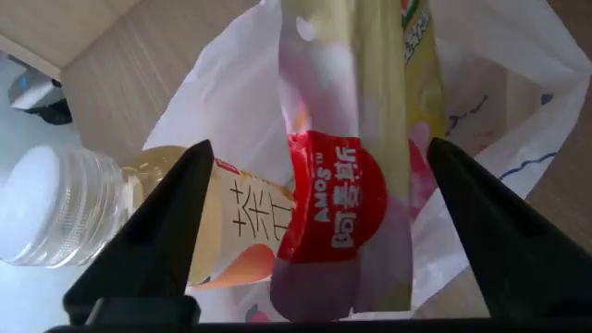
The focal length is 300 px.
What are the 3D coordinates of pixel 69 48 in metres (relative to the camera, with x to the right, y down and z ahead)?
(-0.311, -0.159, 0.416)

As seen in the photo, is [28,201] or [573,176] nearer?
[28,201]

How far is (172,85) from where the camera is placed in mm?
337

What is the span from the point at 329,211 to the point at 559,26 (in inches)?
10.50

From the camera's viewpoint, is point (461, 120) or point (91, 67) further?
point (91, 67)

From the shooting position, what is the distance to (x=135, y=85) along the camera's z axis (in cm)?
35.7

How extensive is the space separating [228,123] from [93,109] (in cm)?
22.0

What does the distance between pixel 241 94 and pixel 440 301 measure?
211mm

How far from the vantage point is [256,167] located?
0.253 metres

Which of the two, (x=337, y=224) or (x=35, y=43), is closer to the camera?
(x=337, y=224)

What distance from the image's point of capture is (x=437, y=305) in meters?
0.190

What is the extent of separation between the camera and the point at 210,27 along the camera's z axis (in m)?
0.357

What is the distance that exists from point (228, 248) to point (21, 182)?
74mm

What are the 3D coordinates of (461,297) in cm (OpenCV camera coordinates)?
(10.4, 8.3, 18.7)

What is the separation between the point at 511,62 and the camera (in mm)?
230

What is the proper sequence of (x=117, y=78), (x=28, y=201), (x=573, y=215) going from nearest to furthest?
(x=28, y=201)
(x=573, y=215)
(x=117, y=78)

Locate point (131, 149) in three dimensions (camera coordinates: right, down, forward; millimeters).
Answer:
(-173, -15, 321)

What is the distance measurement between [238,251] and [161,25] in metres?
0.363

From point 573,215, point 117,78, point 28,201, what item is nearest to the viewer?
point 28,201

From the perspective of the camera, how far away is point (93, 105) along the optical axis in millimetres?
367

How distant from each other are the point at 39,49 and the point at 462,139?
0.513m

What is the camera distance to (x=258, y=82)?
0.257 meters

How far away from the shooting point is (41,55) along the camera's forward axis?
40.5 cm
